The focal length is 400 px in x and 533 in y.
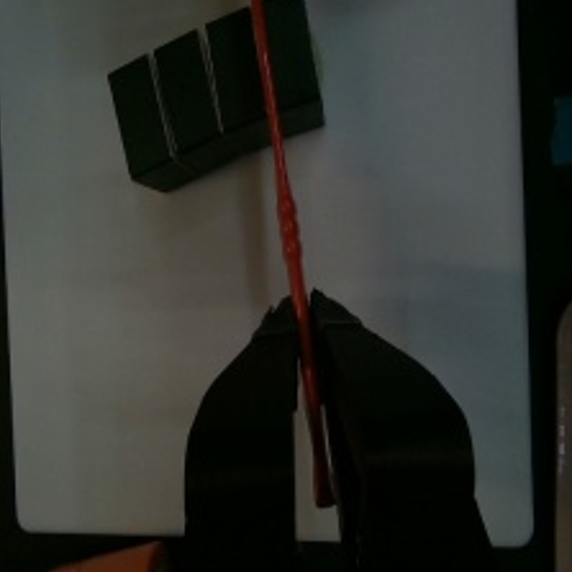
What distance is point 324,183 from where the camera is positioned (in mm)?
194

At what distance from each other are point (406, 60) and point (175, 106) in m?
0.108

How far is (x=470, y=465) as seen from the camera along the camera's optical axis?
0.072 metres

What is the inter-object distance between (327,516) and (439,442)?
0.478 feet

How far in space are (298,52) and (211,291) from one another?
0.097m

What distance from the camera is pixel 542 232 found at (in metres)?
0.183

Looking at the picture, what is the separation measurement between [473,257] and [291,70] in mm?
106

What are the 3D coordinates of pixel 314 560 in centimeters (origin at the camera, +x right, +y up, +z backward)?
(1.4, -10.4, -20.5)

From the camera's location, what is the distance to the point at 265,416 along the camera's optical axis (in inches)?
3.09

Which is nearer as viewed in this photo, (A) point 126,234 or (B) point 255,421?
(B) point 255,421

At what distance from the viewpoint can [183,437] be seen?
21.1 centimetres

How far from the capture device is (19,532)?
22.8 cm

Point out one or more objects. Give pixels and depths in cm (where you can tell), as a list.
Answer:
- blade (280,152)
- roll (203,106): 16.2 cm

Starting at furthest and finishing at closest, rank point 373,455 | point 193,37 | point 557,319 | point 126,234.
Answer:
point 126,234 → point 557,319 → point 193,37 → point 373,455

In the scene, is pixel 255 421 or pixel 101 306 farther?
pixel 101 306

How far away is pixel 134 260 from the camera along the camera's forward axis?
0.687 feet

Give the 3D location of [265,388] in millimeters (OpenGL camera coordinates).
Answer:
(-4, -17, -87)

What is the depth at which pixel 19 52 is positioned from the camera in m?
0.212
